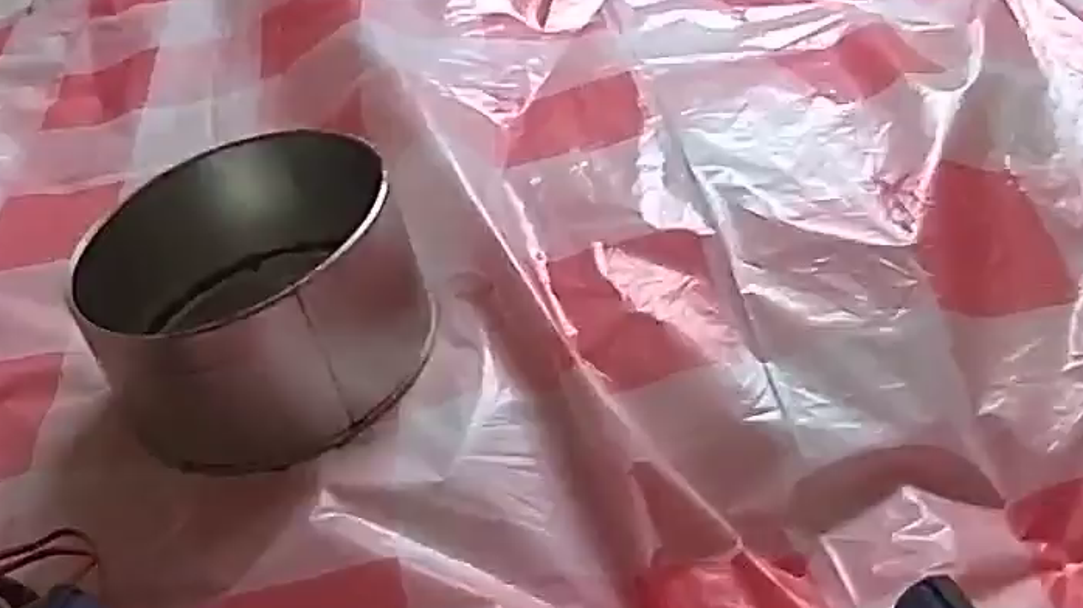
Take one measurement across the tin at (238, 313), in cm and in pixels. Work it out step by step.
Real size ≈ 8.9 cm
Endpoints: (102, 368), (411, 244)
Apparent size = √((411 - 102)² + (368 - 244)²) = 333 px
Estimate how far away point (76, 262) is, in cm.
26.0
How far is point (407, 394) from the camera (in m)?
0.253
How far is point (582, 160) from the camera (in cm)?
32.1
